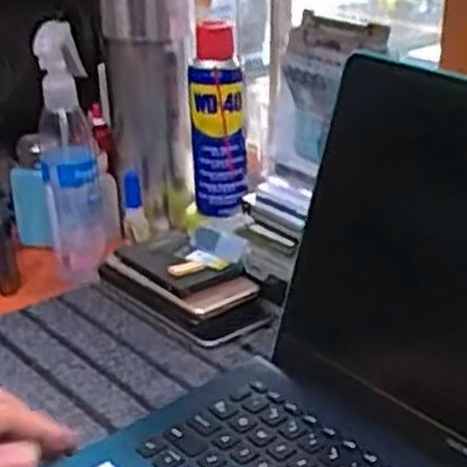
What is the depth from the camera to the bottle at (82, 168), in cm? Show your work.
Opposite edges: (52, 20), (92, 281)
Actual span across the view ≈ 23.8 cm
Apparent span = √((92 - 52)² + (281 - 20)²) = 264 px
Focal length ≈ 840 px
Depth = focal length × actual span / apparent span = 840 × 23.8 / 264 = 75.7 cm
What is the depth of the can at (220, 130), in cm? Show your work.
Opposite edges: (211, 19), (224, 219)
Actual span across the view ≈ 18.1 cm
Apparent span = √((224 - 211)² + (219 - 19)²) = 200 px
Depth = focal length × actual span / apparent span = 840 × 18.1 / 200 = 76.0 cm
